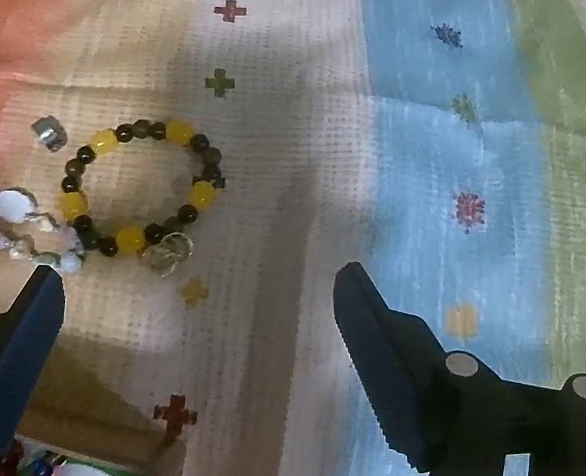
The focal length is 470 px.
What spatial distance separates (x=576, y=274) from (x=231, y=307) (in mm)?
196

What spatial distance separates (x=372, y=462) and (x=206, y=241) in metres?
0.132

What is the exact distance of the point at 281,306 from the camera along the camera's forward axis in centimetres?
21.2

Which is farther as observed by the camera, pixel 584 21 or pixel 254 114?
pixel 584 21

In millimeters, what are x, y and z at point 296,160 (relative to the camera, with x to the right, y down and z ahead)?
(2, -39, 231)

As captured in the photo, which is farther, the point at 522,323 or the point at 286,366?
the point at 522,323

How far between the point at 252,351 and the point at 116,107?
147 millimetres

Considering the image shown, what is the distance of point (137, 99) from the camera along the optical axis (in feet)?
0.767

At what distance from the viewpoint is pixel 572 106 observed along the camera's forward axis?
267mm

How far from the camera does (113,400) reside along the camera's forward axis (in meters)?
0.194

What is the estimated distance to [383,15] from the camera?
266mm

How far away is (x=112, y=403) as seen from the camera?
194mm

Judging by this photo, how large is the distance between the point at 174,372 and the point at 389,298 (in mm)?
105

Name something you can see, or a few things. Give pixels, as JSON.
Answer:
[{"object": "yellow-and-dark bracelet", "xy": [144, 185]}]

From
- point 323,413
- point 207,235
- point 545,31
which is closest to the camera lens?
point 323,413

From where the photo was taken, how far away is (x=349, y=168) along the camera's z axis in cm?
23.1

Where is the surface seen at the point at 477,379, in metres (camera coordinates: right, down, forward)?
(0.035, 0.027, 0.080)

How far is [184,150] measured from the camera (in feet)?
0.753
